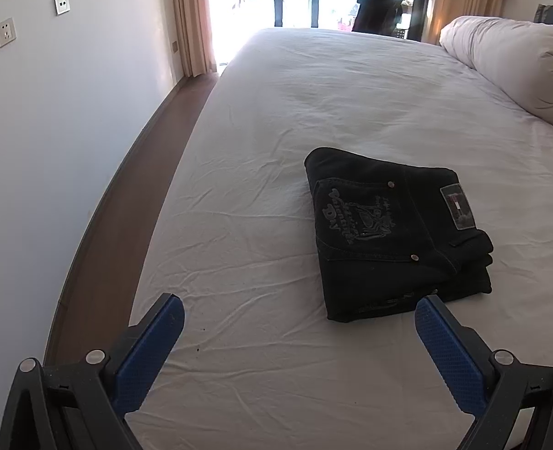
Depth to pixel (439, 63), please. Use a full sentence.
Pixel (439, 63) is at a depth of 1.05 meters.

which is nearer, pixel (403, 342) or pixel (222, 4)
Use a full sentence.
Between pixel (222, 4) and pixel (403, 342), the nearer to the camera turns out to be pixel (403, 342).

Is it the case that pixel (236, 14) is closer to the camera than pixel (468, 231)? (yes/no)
No

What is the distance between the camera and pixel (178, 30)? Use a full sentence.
From the look of it, pixel (178, 30) is 2.07 meters from the camera.

